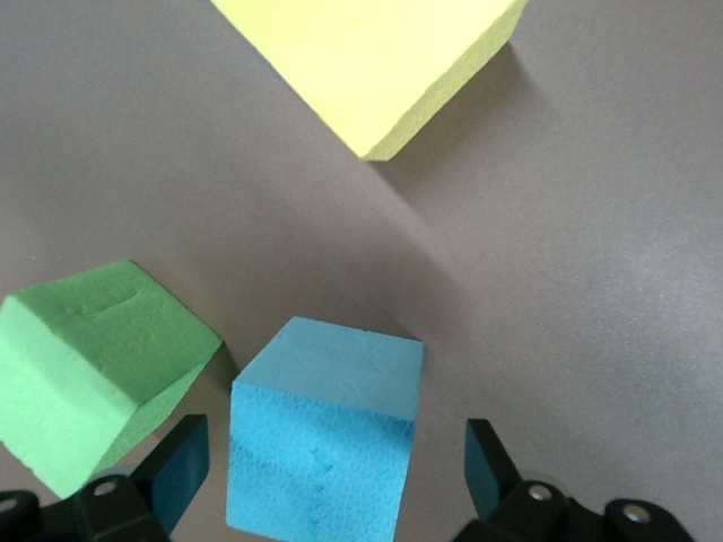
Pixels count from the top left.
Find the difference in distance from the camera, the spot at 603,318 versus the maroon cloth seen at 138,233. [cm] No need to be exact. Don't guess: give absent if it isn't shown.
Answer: absent
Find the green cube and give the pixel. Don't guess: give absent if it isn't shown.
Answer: 97,368
